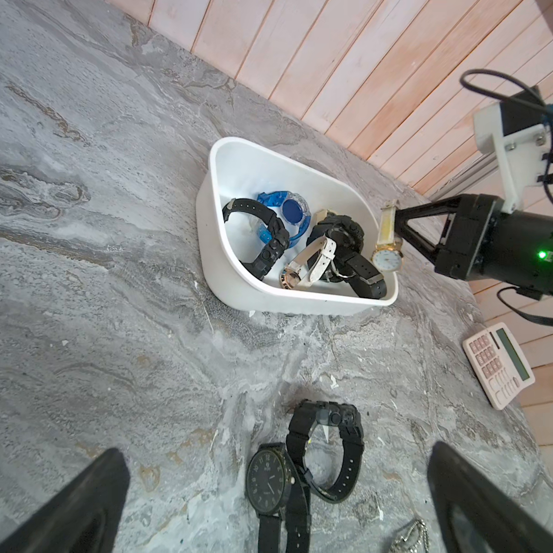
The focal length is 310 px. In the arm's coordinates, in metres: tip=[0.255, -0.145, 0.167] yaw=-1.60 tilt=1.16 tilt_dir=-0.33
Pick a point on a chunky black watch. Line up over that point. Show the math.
Chunky black watch: pixel (329, 413)
Spot straight below the gripper: (141, 485)
Error right in the image ≈ 0.128 m
Error up in the image ≈ 0.049 m
Image right, in the arm's axes = (cos(yaw), sin(yaw)) = (cos(-1.60), sin(-1.60)) = (-0.029, -1.000)
Image up, in the arm's axes = (-sin(yaw), cos(yaw)) = (1.000, -0.029)
Move = error right · image right + error up · image up = 0.128 · (-0.029, -1.000) + 0.049 · (1.000, -0.029) = (0.045, -0.129) m
Target = tip + move = (0.255, -0.145) + (0.045, -0.129) = (0.300, -0.274) m
Length of the move = √(0.045² + (-0.129)²) = 0.137 m
Lined up to begin with (within 0.02 m)? 0.137 ≥ 0.02, so no
